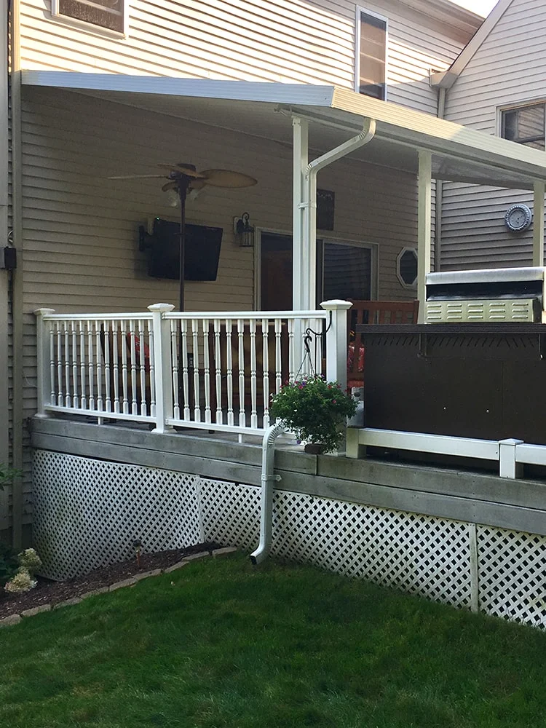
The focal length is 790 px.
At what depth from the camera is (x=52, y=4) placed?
7.00 meters

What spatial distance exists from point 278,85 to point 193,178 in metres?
1.71

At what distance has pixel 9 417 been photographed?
22.7 ft

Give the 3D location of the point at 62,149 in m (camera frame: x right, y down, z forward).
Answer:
(-1.89, -1.92, 7.06)

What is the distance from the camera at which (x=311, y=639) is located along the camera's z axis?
380 cm

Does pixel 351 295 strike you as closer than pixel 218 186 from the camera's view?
No

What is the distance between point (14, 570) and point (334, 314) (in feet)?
11.4

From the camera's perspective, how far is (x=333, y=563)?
473cm

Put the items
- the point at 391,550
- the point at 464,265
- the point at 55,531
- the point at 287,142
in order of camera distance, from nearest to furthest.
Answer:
the point at 391,550, the point at 55,531, the point at 287,142, the point at 464,265

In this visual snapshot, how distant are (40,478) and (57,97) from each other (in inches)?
134

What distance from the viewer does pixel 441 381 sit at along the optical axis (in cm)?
428

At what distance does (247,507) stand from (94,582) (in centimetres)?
113

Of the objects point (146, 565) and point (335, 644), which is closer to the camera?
point (335, 644)

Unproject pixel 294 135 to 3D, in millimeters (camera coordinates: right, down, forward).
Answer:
(148, -1576, 5414)

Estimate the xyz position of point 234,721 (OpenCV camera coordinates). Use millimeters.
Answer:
(-153, 1427, 3143)

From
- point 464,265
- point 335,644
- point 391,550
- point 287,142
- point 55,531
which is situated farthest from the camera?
point 464,265

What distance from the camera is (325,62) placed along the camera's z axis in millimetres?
9305

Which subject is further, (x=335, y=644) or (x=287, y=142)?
(x=287, y=142)

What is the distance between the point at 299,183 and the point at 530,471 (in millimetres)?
2567

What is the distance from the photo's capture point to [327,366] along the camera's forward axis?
4.86 metres

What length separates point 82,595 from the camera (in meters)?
4.96

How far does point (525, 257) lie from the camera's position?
962 cm

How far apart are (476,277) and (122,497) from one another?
133 inches
